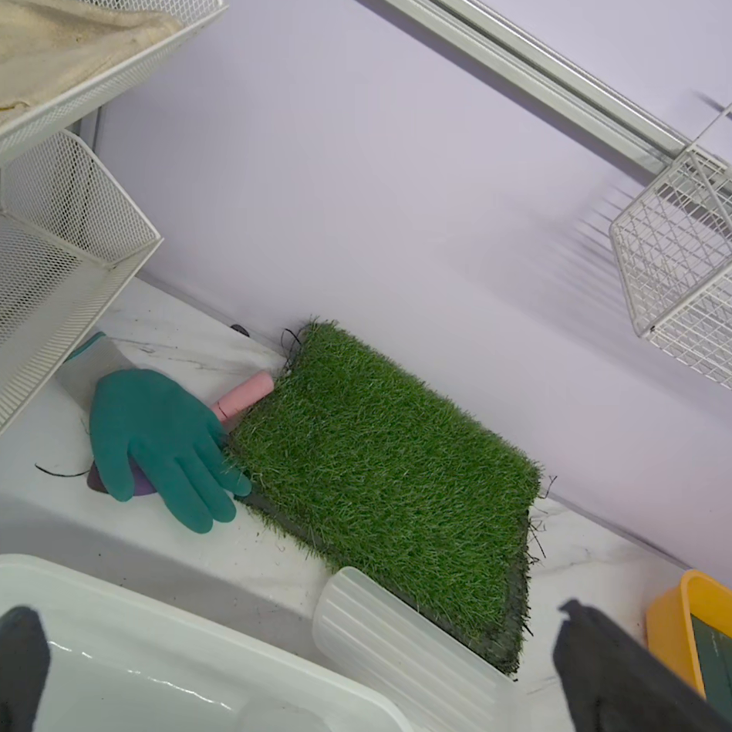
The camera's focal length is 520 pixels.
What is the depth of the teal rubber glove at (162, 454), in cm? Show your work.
Real size ~ 17.1 cm
Edge pixels: (120, 370), (201, 532)
Apparent size = sqrt((201 - 120)**2 + (532 - 370)**2) = 181 px
Distance from the camera = focal length * real size / apparent size = 520 * 17.1 / 181 = 49.1 cm
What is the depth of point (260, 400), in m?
0.565
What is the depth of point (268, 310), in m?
0.661
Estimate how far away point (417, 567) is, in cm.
51.9
